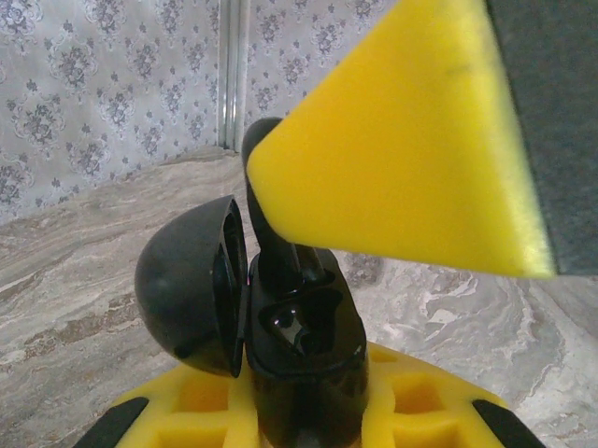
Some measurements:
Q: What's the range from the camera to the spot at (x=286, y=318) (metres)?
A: about 0.068m
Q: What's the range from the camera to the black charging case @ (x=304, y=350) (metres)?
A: about 0.060m
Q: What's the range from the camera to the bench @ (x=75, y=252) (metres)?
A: about 0.411m
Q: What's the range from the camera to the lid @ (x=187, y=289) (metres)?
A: about 0.054m
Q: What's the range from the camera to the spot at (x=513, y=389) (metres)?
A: about 0.332m
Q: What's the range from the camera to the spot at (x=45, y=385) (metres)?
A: about 0.276m
